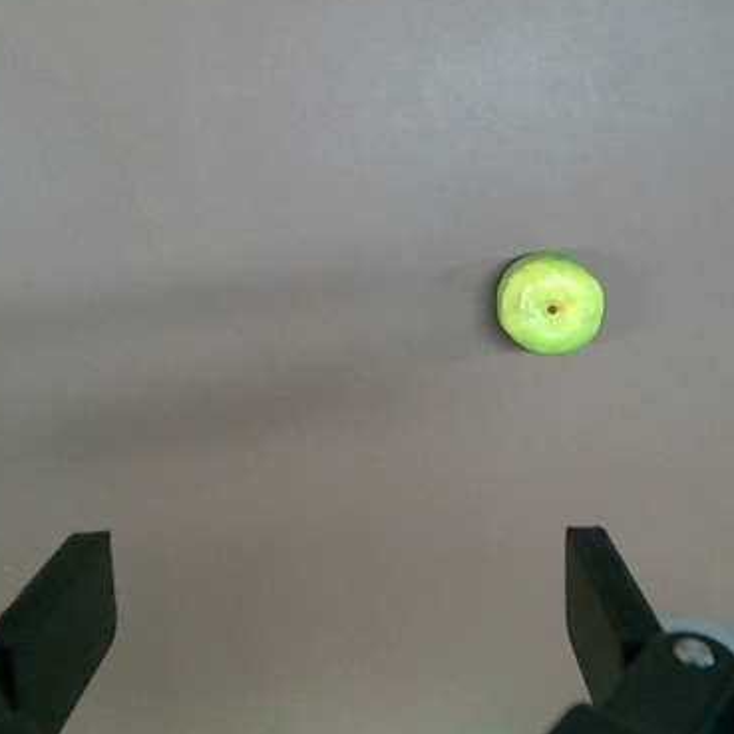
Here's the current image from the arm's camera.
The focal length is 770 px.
> Tell me whether the apple at x=550, y=301 is left or right of the end effector. Tell me briefly.
Right.
